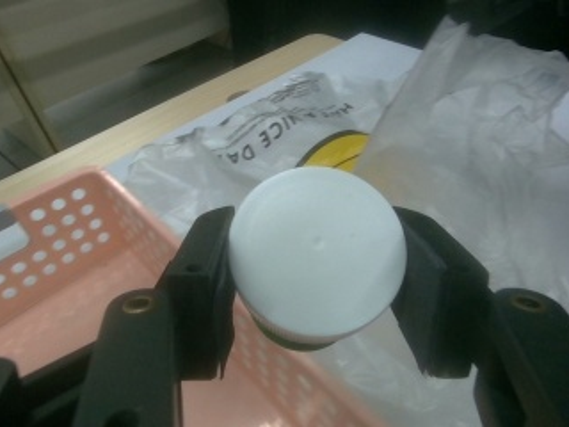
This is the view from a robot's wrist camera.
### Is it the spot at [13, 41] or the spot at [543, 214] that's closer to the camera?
the spot at [543, 214]

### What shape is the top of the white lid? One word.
Round

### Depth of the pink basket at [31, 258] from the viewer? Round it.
11 inches

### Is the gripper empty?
No, it is holding something with a white lid.

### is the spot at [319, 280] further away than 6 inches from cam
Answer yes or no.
no

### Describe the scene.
A dark gripper holds an object with a white cap above a table. A pink basket with round holes is on the left, and crumpled, see-through plastic with some printing and a yellow design lies behind and to the right. The light wooden edge of the table shows toward the back.

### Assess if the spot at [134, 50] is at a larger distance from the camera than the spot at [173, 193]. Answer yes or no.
yes

